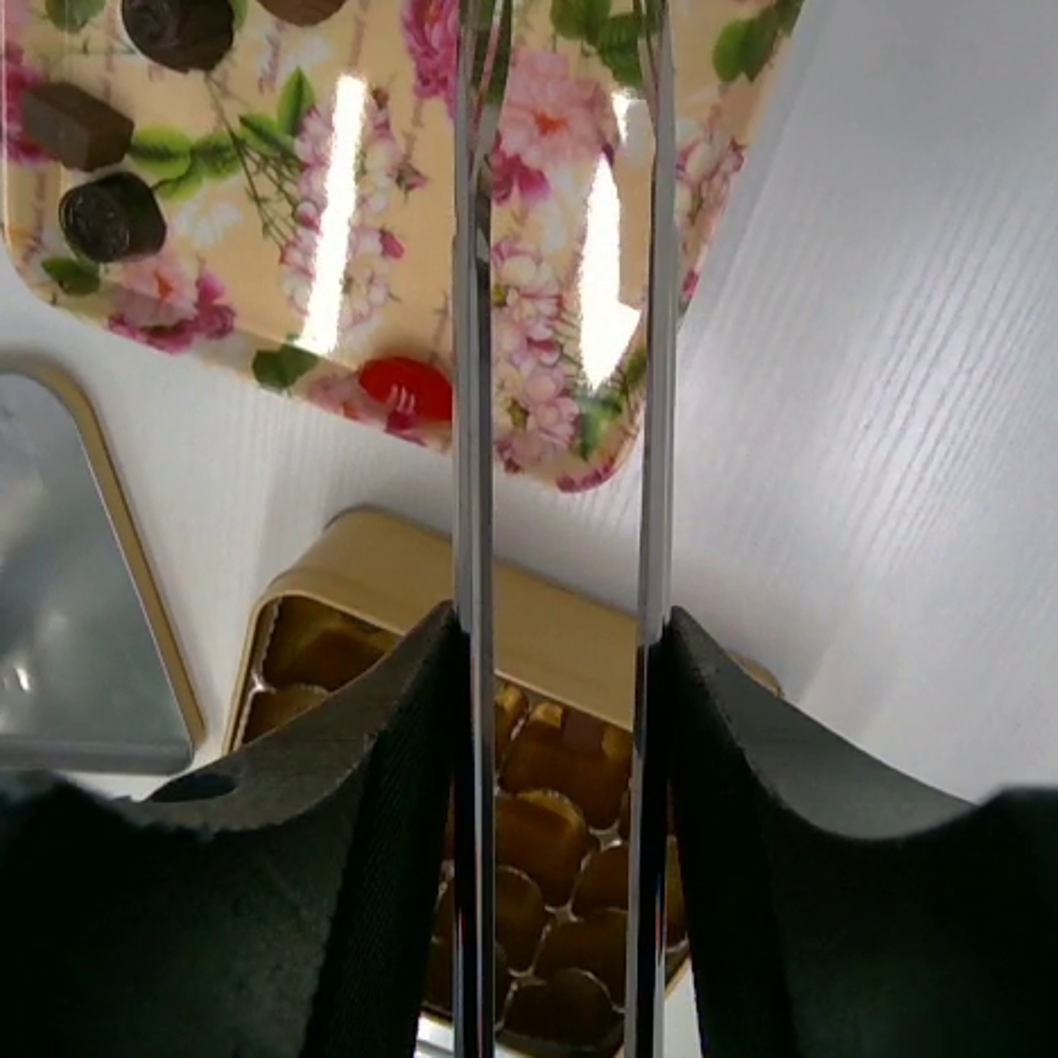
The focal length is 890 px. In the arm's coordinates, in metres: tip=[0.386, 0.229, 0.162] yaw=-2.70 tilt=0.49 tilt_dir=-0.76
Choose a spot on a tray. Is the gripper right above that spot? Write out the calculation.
Tray: at (245, 152)
Spot straight below the gripper: (651, 402)
Offset right in the picture: about -0.127 m
Offset up in the picture: about 0.069 m
Picture right, in the arm's axes = (cos(yaw), sin(yaw)) = (cos(-2.70), sin(-2.70)) = (-0.904, -0.427)
Picture up, in the arm's axes = (-sin(yaw), cos(yaw)) = (0.427, -0.904)
Move = offset right * picture right + offset up * picture up = -0.127 * (-0.904, -0.427) + 0.069 * (0.427, -0.904) = (0.144, -0.008) m
Target = tip + move = (0.386, 0.229) + (0.144, -0.008) = (0.530, 0.221) m
Distance to move = sqrt(0.144^2 + (-0.008)^2) = 0.144 m
Lined up (within 0.02 m)? 0.144 >= 0.02, so no
